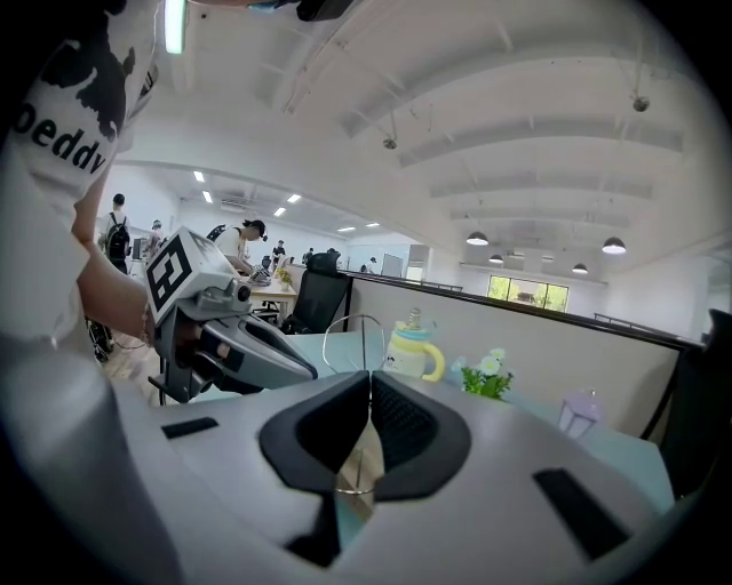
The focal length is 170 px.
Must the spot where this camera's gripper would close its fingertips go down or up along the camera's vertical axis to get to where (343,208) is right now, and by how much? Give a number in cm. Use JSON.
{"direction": "up", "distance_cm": 154.3}

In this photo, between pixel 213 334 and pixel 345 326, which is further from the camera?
pixel 345 326

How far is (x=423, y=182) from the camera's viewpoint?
3.892 metres

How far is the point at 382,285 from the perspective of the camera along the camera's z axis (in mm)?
1060

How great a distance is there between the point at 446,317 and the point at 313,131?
3.381m

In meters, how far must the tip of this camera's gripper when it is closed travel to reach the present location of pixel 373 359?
0.510

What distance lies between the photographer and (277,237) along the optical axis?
4.898 metres

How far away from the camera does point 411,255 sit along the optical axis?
5.594 meters

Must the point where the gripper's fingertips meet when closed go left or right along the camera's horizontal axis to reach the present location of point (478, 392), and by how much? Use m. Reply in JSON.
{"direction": "right", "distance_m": 0.212}

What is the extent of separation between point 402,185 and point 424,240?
1.724 meters

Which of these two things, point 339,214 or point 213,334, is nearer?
point 213,334

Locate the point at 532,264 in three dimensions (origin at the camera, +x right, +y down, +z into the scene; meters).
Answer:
(5.006, -0.759, 4.248)

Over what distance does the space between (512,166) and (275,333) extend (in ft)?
14.573

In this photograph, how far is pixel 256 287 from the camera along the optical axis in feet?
4.943

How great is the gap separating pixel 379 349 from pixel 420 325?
0.269m

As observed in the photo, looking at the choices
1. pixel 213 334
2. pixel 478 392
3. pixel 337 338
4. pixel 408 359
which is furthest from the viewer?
pixel 337 338

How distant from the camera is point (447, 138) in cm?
240.0

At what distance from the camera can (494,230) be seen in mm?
4704

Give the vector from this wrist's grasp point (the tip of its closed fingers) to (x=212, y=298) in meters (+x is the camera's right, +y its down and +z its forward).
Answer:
(-0.149, -0.043, 0.026)

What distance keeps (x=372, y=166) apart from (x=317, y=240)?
2743mm

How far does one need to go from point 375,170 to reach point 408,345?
3.779 metres

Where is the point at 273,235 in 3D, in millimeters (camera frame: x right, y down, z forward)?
(-3062, -1648, 4852)

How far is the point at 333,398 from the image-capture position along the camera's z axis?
0.071m

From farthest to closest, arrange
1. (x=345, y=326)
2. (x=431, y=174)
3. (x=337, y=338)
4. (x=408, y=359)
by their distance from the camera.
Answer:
(x=431, y=174) → (x=345, y=326) → (x=337, y=338) → (x=408, y=359)

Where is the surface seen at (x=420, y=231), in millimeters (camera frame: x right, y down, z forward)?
(1297, -1553, 4465)

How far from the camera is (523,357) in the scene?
48.9cm
